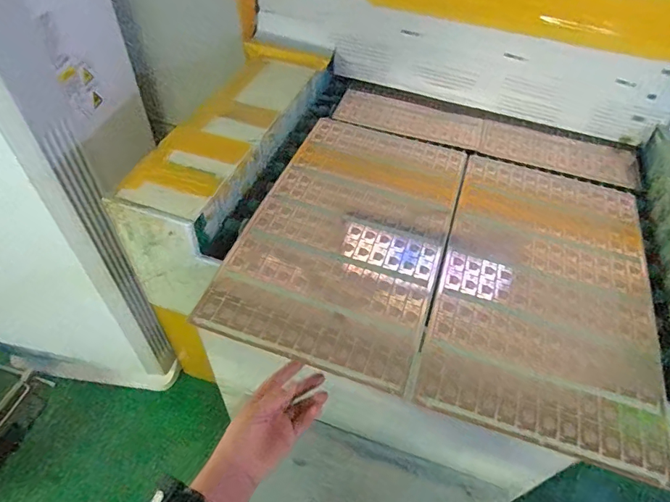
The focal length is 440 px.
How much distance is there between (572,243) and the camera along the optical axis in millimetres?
723

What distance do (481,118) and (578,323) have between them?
0.528 m

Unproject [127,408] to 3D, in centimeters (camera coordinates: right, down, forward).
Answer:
(-72.3, 54.8, 154.4)

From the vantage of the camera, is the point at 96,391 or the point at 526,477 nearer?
the point at 526,477

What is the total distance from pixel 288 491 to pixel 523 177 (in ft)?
2.606

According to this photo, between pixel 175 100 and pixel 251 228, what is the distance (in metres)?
0.623

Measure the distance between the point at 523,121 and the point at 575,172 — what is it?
183 millimetres

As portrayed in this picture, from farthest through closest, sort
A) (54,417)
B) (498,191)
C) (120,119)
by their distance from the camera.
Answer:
(54,417), (120,119), (498,191)

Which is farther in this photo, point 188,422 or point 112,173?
point 188,422

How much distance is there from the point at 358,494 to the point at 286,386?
1.622 ft

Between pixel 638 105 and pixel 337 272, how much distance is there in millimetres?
715

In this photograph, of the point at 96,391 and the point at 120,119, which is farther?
the point at 96,391

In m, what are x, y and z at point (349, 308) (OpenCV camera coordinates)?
(0.020, 0.081, 0.623)

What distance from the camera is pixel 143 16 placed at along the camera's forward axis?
103.0 cm

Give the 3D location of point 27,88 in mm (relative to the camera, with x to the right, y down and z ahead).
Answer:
(-568, -301, 832)

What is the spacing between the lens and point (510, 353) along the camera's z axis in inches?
23.15

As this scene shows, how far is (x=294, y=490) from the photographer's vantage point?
3.004 feet

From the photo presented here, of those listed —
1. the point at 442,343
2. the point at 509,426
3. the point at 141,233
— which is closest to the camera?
the point at 509,426

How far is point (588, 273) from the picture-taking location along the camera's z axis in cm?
68.0

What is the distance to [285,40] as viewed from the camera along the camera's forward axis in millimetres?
1030

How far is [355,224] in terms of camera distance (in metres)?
0.725

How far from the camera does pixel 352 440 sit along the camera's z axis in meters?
0.998

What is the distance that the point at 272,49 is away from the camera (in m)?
1.036
